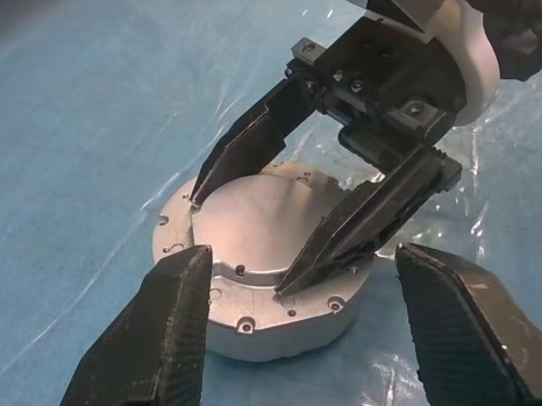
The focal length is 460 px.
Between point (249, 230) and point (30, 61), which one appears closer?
point (249, 230)

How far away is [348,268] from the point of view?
0.564 ft

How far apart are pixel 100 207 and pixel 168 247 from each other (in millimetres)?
89

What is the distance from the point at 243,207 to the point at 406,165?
0.067 meters

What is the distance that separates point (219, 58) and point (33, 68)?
0.160 metres

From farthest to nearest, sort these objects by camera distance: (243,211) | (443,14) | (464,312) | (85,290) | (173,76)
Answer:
(173,76) > (85,290) > (243,211) > (443,14) > (464,312)

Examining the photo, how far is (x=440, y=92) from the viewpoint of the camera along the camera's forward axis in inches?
6.33

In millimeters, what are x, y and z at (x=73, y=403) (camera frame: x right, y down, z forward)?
(-26, 27, 59)

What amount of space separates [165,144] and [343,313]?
0.178m

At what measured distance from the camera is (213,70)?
0.365 m

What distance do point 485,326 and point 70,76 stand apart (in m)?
0.379

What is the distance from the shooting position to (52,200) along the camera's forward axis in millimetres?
260

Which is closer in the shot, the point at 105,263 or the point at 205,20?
the point at 105,263

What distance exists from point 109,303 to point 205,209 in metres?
0.066

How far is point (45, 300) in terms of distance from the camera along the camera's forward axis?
20.8cm

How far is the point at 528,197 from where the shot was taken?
252 mm

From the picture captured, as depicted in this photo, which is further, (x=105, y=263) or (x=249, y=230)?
(x=105, y=263)

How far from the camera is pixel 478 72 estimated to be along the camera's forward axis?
0.155 m

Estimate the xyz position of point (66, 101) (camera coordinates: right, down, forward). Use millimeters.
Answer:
(-154, -77, 340)

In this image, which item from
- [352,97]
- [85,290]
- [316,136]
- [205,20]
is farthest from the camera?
[205,20]

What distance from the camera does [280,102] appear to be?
0.652 ft

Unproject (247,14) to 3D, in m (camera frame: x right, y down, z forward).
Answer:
(-0.023, -0.183, 0.445)

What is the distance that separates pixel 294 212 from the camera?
187 millimetres
